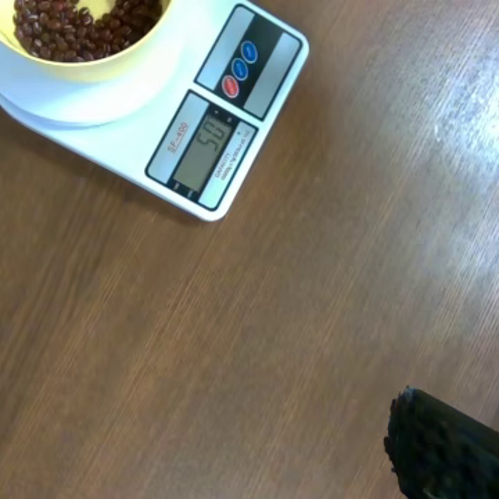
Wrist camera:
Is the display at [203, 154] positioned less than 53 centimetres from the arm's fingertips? yes
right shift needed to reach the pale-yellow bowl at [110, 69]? no
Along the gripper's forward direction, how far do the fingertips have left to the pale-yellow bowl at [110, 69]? Roughly 22.2 centimetres ahead of the tips.
